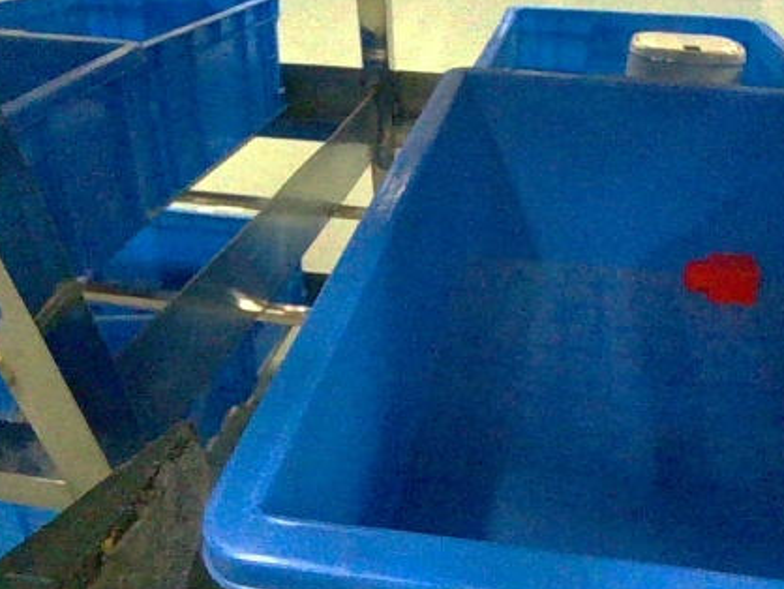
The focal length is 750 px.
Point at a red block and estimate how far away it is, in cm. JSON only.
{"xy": [723, 280], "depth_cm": 63.3}
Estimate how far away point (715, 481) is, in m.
0.476
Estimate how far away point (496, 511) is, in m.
0.456
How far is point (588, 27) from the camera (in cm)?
99.6
